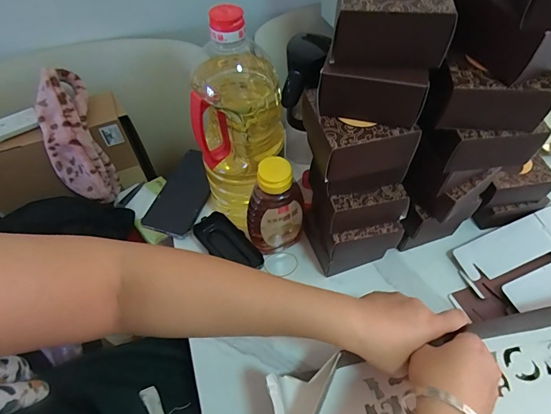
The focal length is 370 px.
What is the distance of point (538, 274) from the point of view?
470 millimetres

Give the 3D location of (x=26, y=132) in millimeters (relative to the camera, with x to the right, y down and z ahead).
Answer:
(-396, -119, 582)

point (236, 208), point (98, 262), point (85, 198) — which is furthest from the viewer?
point (85, 198)

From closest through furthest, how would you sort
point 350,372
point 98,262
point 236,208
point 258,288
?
point 98,262 → point 258,288 → point 350,372 → point 236,208

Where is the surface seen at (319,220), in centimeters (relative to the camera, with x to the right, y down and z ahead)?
(5.5, 1.7, 45.8)

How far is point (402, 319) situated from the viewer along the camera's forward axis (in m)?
0.347

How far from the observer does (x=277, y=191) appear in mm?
411

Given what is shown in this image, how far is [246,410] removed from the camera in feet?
1.363

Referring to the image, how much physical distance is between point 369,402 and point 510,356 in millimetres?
168

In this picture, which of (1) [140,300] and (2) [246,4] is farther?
(2) [246,4]

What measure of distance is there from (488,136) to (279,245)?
27.5 centimetres

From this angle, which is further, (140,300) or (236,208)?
(236,208)

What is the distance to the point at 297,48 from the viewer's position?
0.382m

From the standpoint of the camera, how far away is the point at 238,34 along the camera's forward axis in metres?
0.348

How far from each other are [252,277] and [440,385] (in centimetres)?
18.1

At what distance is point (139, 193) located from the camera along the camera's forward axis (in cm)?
67.1

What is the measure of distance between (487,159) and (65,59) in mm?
731

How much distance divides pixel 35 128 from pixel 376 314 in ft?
1.895

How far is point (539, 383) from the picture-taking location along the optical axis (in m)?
0.393

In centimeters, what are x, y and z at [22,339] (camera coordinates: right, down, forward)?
(-17.5, 9.2, 25.4)

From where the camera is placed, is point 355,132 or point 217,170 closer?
point 355,132

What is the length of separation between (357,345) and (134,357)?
1.022 feet

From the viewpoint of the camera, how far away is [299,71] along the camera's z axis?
400 mm
